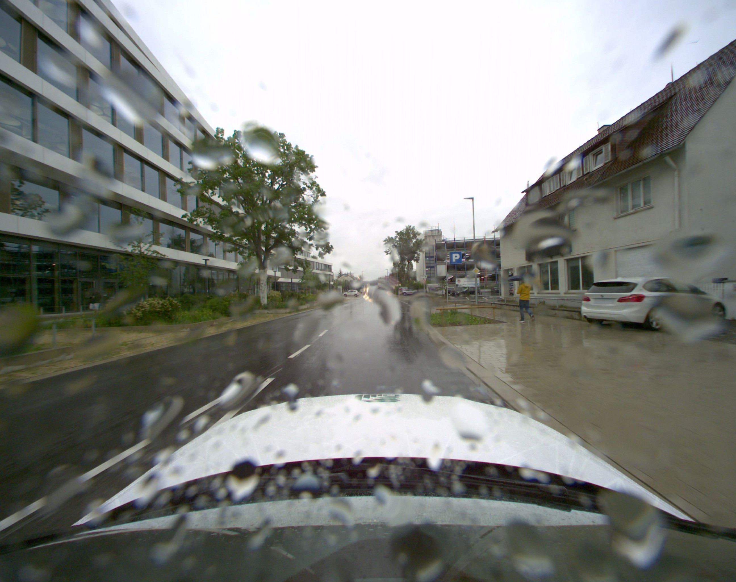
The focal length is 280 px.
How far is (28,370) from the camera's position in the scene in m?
5.51

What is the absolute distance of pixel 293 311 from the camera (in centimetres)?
2070

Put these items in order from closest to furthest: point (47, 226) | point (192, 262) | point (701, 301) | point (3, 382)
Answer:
1. point (3, 382)
2. point (701, 301)
3. point (47, 226)
4. point (192, 262)

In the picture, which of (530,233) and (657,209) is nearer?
(657,209)

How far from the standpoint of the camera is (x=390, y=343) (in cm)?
807

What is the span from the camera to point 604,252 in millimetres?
13936

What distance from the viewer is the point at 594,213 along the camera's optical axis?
14491 millimetres

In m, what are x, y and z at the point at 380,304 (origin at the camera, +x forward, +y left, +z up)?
(68.99, -1.73, -3.69)

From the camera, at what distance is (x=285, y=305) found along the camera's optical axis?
1972cm

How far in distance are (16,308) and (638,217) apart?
4483 cm

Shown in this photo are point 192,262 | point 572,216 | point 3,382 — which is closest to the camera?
point 3,382

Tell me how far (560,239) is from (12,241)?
34312 millimetres

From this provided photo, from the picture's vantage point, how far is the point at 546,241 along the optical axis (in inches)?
718

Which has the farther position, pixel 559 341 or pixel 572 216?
pixel 572 216

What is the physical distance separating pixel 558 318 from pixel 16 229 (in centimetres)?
3050

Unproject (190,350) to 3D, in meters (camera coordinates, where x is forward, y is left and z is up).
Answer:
(11.64, 7.71, -2.54)

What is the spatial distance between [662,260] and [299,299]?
23.6 meters

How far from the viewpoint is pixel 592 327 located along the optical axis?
9008 mm

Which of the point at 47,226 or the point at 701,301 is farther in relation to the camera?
the point at 47,226

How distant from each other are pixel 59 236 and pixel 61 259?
2022 millimetres

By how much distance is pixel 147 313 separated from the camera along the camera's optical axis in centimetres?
1257

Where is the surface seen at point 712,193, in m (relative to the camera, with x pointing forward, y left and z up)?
(10.32, -12.72, 3.53)

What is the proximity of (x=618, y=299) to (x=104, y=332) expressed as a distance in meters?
17.6
